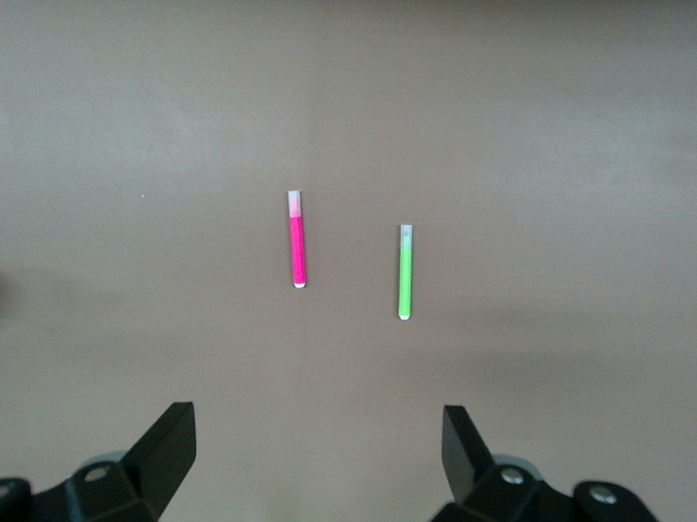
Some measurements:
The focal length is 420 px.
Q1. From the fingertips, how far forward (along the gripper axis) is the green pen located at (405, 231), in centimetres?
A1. Ignoring sideways offset, the green pen located at (405, 231) is ahead of the fingertips along the gripper's pointing direction by 42.2 cm.

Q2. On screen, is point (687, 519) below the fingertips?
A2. Yes.

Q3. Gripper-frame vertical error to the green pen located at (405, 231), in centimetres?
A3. The up/down move of the end effector in its own frame that lines it up with the green pen located at (405, 231) is 5.5 cm up.

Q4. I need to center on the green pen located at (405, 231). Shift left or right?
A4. The side of the gripper that the green pen located at (405, 231) is on is the right.

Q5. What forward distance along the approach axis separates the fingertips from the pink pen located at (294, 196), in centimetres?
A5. Ignoring sideways offset, the pink pen located at (294, 196) is ahead of the fingertips along the gripper's pointing direction by 42.3 cm.

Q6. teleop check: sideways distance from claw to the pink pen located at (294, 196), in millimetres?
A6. The lateral move that lines the hand up with the pink pen located at (294, 196) is 62 mm to the left.

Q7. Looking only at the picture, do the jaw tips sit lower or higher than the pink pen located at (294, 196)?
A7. In the picture, the jaw tips appear lower than the pink pen located at (294, 196).

